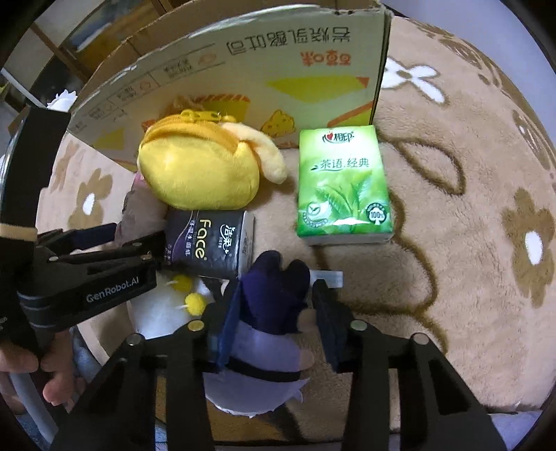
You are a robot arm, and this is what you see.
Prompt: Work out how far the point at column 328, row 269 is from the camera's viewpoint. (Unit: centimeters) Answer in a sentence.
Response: Measured from the camera, the point at column 328, row 269 is 13.4 cm away.

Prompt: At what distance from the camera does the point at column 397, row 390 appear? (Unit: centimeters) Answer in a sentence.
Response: The point at column 397, row 390 has a depth from the camera of 10.2 cm.

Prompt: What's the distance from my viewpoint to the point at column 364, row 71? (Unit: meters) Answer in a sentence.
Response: Measured from the camera, the point at column 364, row 71 is 0.080 m away.

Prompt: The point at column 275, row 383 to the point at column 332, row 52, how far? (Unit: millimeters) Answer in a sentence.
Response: A string stretched from the point at column 275, row 383 to the point at column 332, row 52 would measure 169 mm.

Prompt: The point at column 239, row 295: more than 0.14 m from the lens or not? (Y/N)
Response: N

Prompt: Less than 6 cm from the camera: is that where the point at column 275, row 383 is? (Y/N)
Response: N

